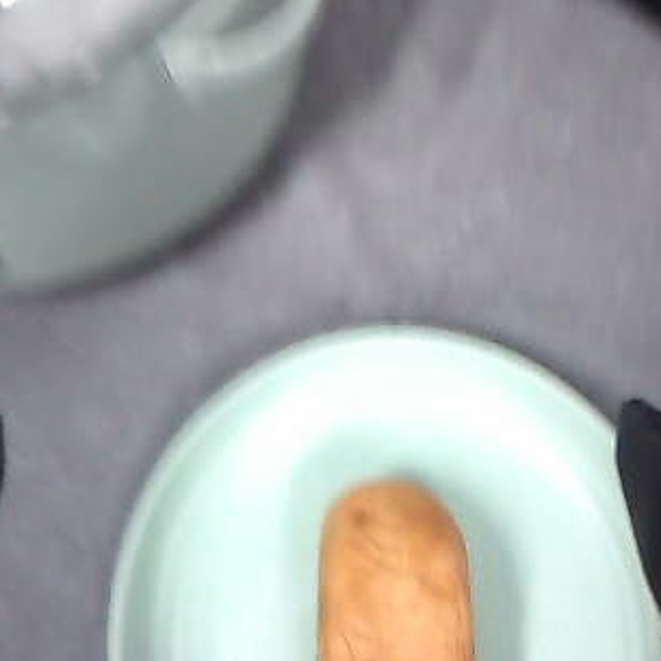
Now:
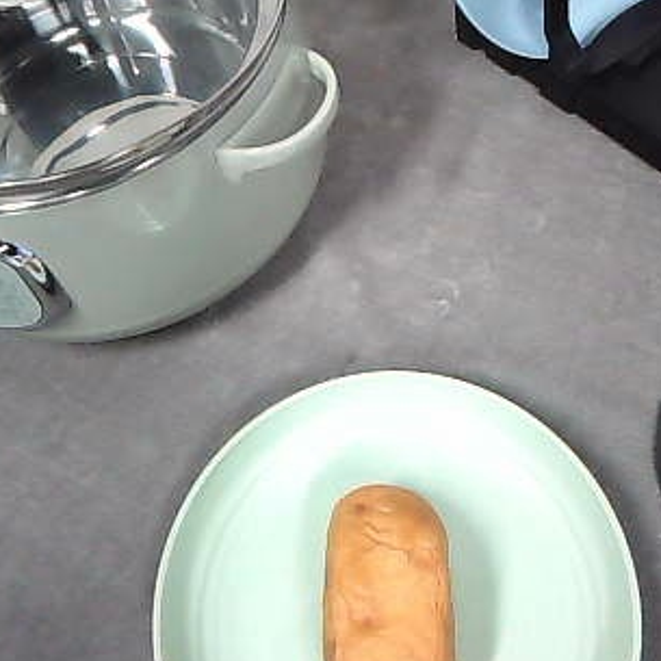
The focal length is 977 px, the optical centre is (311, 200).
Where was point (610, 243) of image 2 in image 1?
[653, 162]
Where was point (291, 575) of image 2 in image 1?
[275, 581]
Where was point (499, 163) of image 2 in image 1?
[517, 60]
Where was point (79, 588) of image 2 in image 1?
[19, 592]
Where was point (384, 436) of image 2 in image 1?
[384, 408]
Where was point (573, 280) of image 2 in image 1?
[609, 209]
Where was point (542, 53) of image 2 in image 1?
out of view
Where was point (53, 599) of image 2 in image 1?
out of view
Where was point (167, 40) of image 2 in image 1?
out of view
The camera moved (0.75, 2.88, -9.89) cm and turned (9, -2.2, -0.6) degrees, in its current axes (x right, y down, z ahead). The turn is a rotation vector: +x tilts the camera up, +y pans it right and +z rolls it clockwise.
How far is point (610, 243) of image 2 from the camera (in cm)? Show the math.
In image 1: (653, 162)
Lens distortion: small
With the camera's turn undone = (653, 162) rotated by (-9, 2.2, 0.6) degrees = (698, 320)
Shift in x = 698 - 610 = 88 px
Pixels from centre = 698 - 311 = 387 px
Depth = (focal length * move right - pixels from centre * move ahead) / shift = (977 * 0.75 - 387 * (-9.89)) / 88 = (732.75 - (-3827.43)) / 88 = 4560.18 / 88 = 51.8 cm
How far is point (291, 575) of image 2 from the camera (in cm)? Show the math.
In image 1: (275, 581)
Lens distortion: small
With the camera's turn undone = (275, 581) rotated by (-9, 2.2, 0.6) degrees = (306, 770)
Shift in y = 770 - 575 = 195 px
Pixels from centre = 770 - 200 = 570 px
Depth = (focal length * move down - pixels from centre * move ahead) / shift = (977 * 2.88 - 570 * (-9.89)) / 195 = (2813.76 - (-5637.3)) / 195 = 8451.06 / 195 = 43.3 cm
